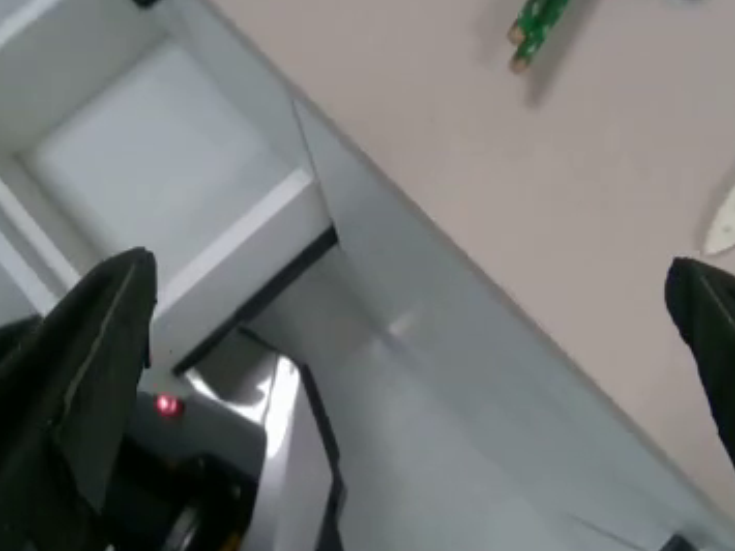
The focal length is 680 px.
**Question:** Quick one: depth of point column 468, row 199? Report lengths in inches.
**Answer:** Its depth is about 12.2 inches.

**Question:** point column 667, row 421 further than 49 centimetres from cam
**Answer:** Nope.

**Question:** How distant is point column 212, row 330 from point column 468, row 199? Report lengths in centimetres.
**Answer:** It's about 47.2 centimetres.

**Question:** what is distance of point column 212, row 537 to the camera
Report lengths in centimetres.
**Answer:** Roughly 90.5 centimetres.

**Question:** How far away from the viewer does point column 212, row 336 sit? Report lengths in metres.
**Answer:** Point column 212, row 336 sits about 0.739 metres away.

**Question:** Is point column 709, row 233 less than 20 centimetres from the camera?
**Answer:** Nope.

